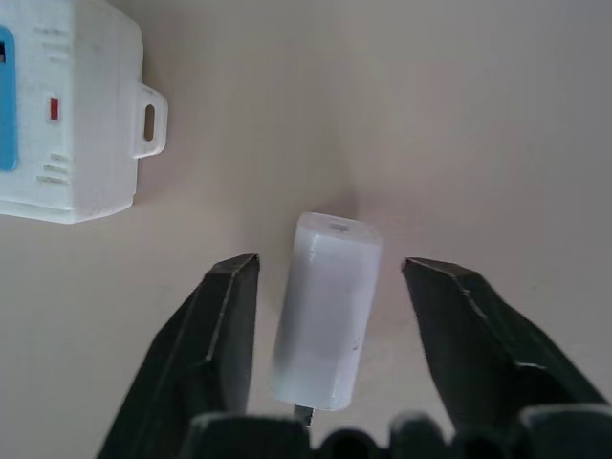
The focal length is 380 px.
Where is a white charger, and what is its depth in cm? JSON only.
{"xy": [325, 308], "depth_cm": 10.3}
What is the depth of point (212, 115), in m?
0.13
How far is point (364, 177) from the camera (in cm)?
13.2
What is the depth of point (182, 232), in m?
0.14
